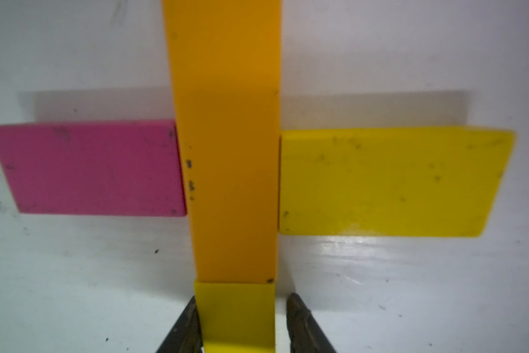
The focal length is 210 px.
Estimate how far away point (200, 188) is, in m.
0.066
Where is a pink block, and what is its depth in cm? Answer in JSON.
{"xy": [88, 168], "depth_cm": 6.7}
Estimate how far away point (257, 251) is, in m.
0.071
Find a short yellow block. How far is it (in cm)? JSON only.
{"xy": [235, 317], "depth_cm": 8.0}
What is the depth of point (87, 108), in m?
0.074
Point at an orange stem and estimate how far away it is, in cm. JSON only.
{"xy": [225, 146], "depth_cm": 6.1}
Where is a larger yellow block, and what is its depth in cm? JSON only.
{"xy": [391, 182], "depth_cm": 6.1}
